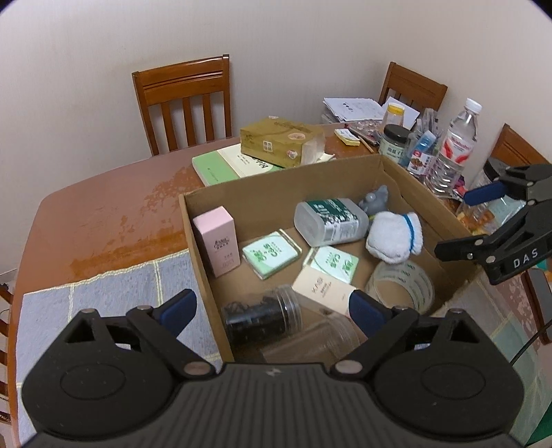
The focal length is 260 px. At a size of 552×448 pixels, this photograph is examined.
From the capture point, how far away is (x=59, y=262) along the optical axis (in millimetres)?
312

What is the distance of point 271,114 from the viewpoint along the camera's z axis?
1.129 meters

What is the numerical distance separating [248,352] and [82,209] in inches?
16.38

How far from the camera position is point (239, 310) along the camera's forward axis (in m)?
0.238

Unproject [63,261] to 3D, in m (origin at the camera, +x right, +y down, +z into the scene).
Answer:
(-0.341, 0.049, 0.313)

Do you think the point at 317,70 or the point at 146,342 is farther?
the point at 317,70

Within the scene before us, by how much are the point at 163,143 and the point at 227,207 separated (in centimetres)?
84.9

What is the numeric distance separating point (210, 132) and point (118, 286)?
0.866 meters

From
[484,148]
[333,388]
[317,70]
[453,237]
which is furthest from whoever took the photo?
[317,70]

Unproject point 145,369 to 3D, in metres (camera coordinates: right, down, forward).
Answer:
(-0.034, 0.036, 0.055)

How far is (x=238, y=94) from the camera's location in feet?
3.266

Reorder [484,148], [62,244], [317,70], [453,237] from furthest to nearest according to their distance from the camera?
[317,70] > [484,148] > [62,244] > [453,237]

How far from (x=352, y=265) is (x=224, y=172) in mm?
268

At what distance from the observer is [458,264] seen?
10.14 inches

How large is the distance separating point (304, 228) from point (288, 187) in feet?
0.191

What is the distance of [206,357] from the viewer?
245 millimetres

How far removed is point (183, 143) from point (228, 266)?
880 mm

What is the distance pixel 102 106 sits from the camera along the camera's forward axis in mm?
761

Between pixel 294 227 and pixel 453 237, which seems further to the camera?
pixel 294 227

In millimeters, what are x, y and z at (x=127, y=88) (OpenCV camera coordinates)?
(-564, -560, 766)

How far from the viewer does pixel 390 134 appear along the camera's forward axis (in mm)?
478

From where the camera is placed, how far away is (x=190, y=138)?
0.991m
